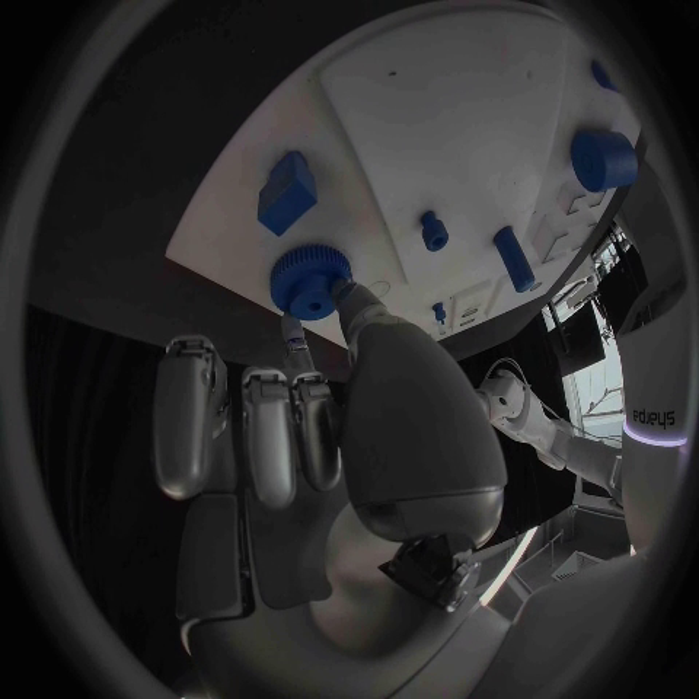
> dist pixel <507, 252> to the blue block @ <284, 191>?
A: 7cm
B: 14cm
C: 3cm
B
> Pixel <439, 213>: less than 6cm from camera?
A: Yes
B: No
B
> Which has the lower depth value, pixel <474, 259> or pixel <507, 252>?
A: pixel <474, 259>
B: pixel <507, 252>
B
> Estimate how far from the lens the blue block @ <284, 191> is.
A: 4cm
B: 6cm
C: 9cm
B
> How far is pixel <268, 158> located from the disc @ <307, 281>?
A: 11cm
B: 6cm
B
